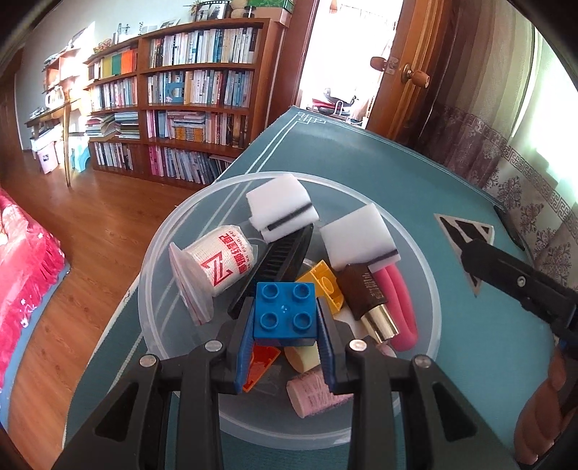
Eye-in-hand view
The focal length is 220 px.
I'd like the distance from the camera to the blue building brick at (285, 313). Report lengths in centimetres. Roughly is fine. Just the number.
10

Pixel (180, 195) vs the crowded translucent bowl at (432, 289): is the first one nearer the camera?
No.

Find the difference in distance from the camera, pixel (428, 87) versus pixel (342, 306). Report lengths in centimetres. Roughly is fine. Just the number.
48

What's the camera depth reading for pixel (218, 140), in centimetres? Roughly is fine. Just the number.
114

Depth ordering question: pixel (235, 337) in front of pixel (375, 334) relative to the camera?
Yes.

